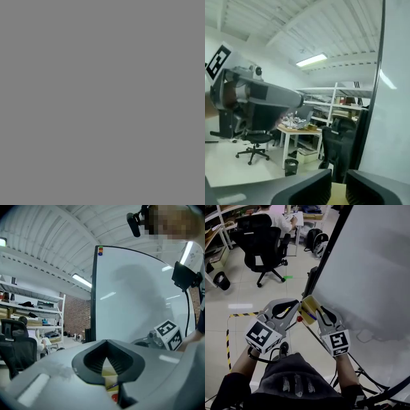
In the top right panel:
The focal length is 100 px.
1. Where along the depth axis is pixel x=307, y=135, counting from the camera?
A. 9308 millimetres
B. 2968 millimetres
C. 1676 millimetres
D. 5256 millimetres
B
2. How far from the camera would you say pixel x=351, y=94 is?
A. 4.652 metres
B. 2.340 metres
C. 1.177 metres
B
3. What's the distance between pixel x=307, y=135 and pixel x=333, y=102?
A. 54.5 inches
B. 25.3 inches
A
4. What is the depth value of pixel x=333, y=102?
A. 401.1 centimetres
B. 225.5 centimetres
B
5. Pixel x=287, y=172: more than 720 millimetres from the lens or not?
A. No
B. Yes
B
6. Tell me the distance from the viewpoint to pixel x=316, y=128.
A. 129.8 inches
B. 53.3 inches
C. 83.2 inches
C
